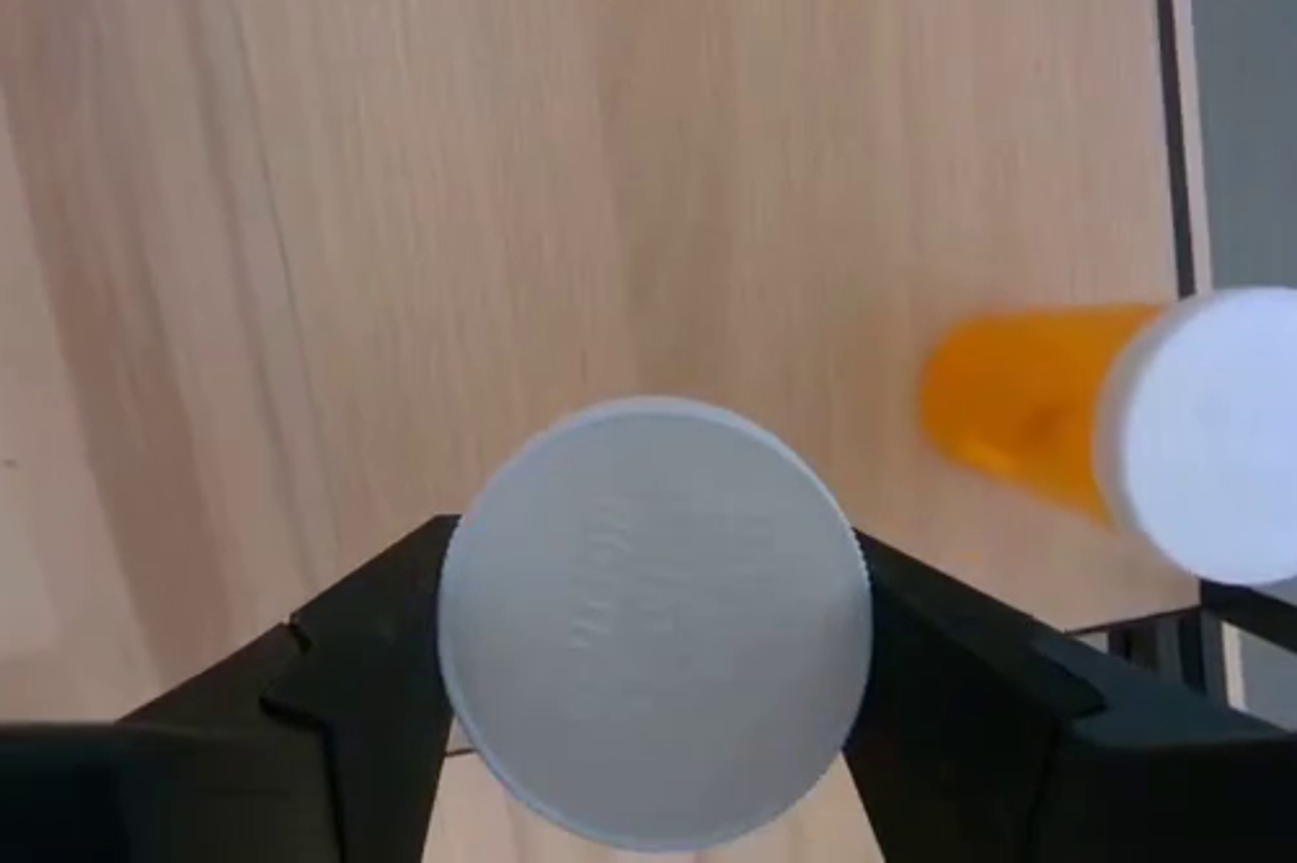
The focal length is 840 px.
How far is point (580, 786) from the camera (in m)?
0.086
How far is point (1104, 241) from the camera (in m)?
0.191
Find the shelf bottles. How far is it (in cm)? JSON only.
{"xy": [1189, 425], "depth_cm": 12.3}
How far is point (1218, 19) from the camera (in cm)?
95.6
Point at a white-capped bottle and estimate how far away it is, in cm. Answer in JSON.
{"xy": [654, 618], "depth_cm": 8.6}
